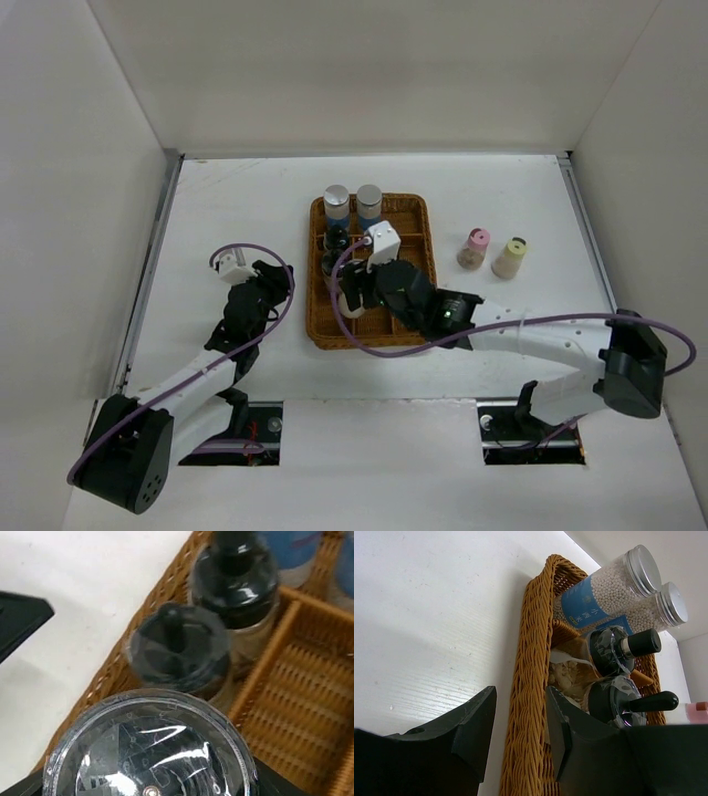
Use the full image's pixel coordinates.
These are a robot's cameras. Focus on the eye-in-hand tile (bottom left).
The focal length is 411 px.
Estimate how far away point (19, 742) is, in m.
0.37
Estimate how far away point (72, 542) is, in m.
0.44
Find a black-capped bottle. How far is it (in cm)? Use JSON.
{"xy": [180, 657], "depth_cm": 24.2}
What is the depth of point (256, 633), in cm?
28.4
